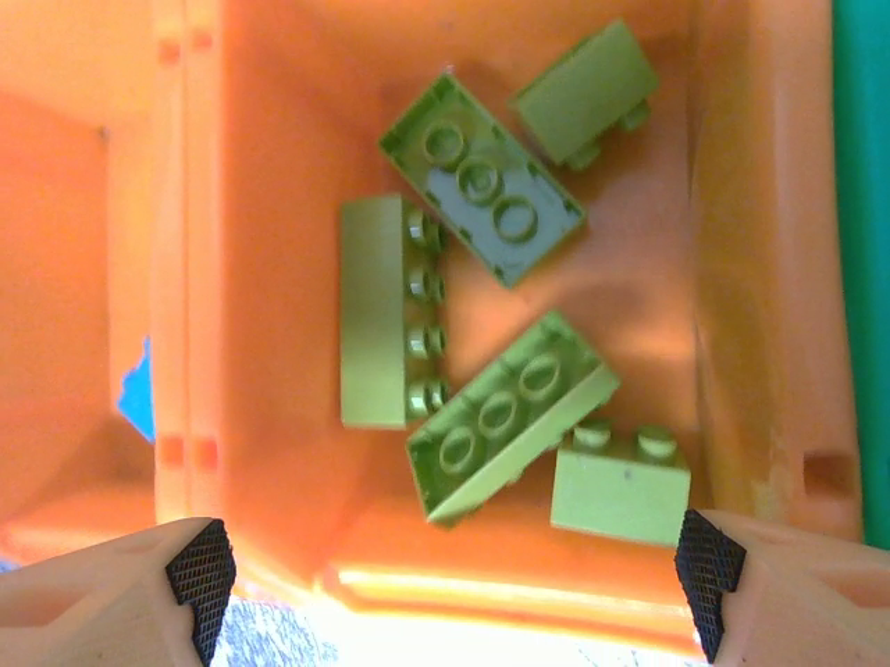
The lime green lego at pixel (492, 193) or the lime green brick at pixel (622, 489), which is larger in reality?
(a) the lime green brick
(b) the lime green lego
Answer:
b
Which horizontal direction in the frame leads the orange bin at pixel (181, 223) to the lime green lego at pixel (492, 193)?
(a) right
(b) left
Answer:
a
The orange bin at pixel (181, 223) is where the lime green brick at pixel (622, 489) has to end up. Which way does it move, left or right?
(a) left
(b) right
Answer:
a
Is the lime green brick at pixel (622, 489) down or up from the lime green lego at pixel (492, 193) as it appears in the image?
(a) up
(b) down
Answer:
b
in the photo, does the orange bin at pixel (181, 223) have to go down or up to get to the lime green brick at pixel (622, 489)?
(a) up
(b) down
Answer:
b
